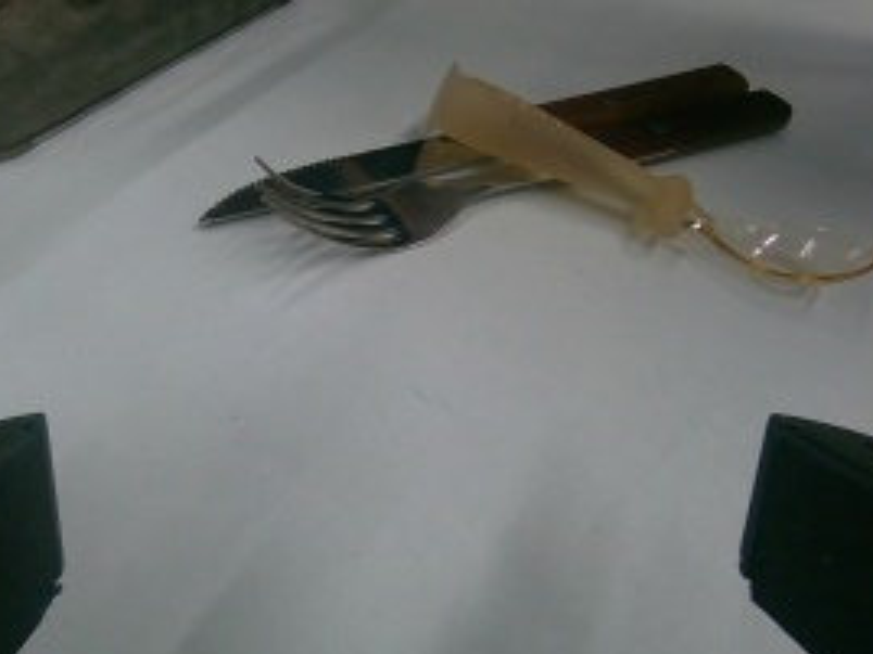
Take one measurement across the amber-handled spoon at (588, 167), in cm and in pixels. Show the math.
True span ≈ 13.2 cm
Edges: (433, 105), (856, 276)
Span in pixels = √((856 − 433)² + (276 − 105)²) = 456 px
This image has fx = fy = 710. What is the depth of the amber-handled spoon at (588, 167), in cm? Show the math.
Distance = focal length × true span / span in pixels = 710 × 13.2 / 456 = 20.6 cm
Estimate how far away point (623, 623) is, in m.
0.133
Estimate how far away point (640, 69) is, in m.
0.269
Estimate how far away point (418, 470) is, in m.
0.149
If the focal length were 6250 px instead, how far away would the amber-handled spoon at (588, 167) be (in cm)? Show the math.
Distance = focal length × true span / span in pixels = 6250 × 13.2 / 456 = 180.9 cm
